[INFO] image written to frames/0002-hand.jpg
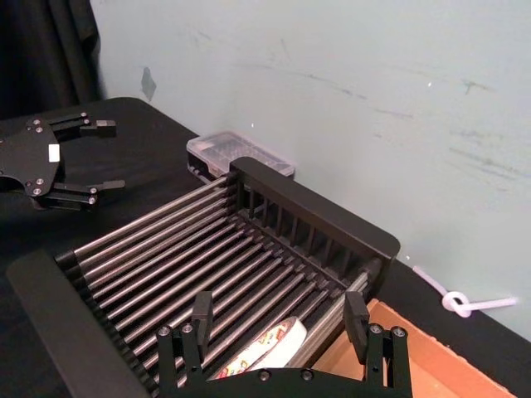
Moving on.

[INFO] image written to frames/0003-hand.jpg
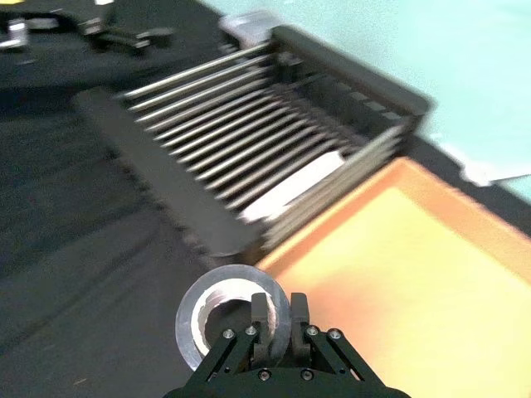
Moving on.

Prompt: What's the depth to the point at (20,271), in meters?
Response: 0.270 m

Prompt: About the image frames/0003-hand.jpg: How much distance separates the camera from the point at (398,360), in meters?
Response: 0.244 m

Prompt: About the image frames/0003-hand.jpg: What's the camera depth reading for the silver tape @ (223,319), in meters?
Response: 0.256 m

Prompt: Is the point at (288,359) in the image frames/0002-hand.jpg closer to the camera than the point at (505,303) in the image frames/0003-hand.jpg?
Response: yes

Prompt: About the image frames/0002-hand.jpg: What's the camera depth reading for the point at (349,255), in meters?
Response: 0.326 m

